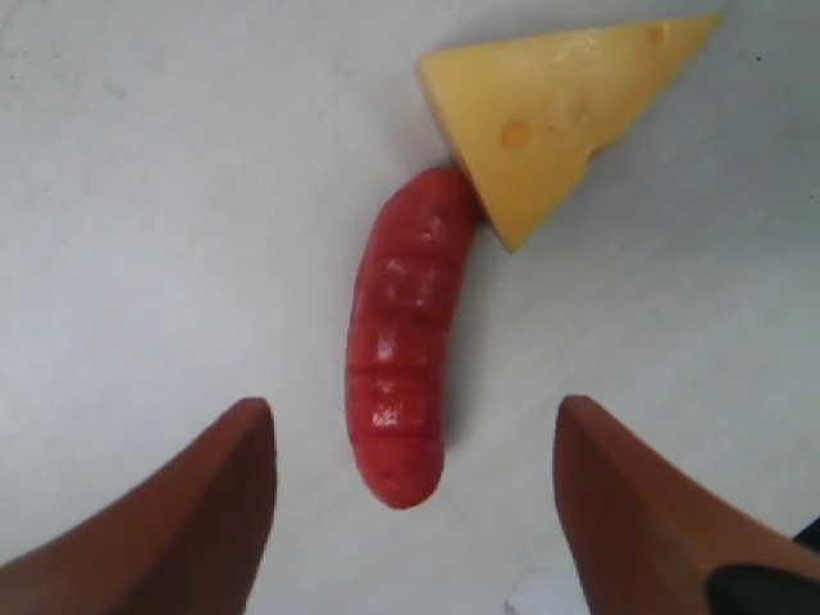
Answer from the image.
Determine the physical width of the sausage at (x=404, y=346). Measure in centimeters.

2.6 cm

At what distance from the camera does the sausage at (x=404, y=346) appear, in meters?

0.161 m

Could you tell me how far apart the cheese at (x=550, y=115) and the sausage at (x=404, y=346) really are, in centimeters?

6.6 cm

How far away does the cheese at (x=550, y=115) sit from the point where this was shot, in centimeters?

14.7 cm

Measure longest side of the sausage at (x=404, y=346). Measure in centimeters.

9.2 cm

